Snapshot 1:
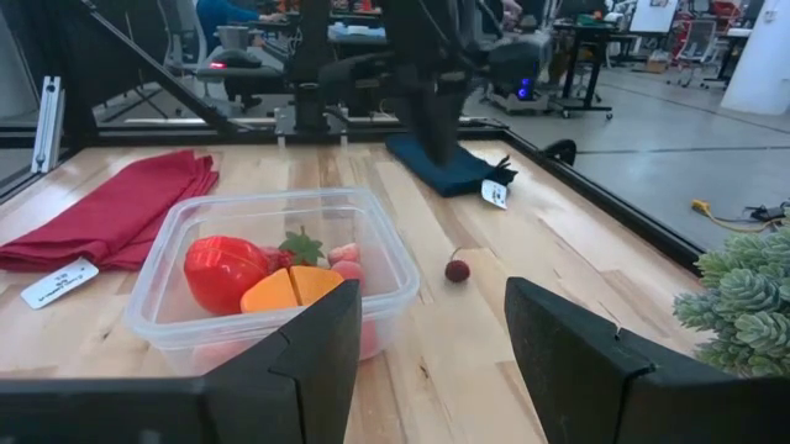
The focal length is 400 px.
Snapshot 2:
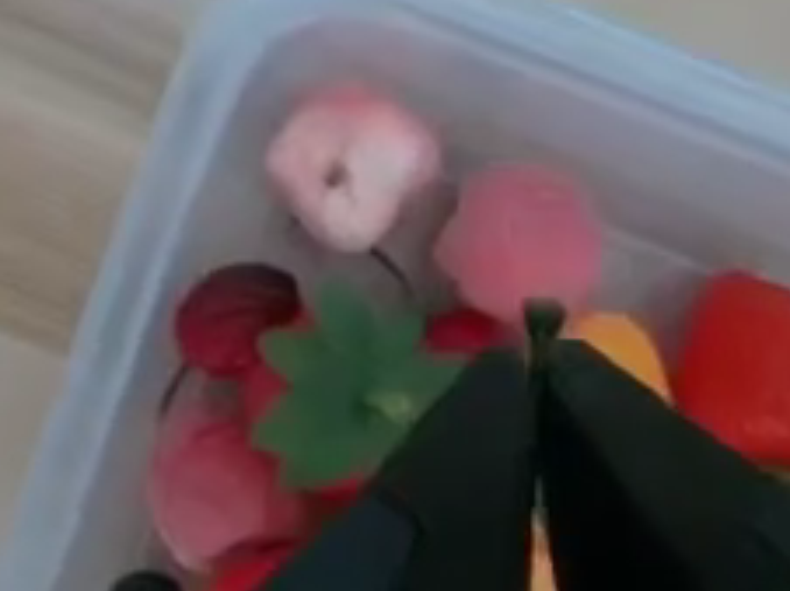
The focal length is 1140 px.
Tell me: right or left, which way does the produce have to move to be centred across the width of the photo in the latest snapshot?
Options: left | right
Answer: left
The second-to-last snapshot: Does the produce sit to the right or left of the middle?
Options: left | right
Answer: left
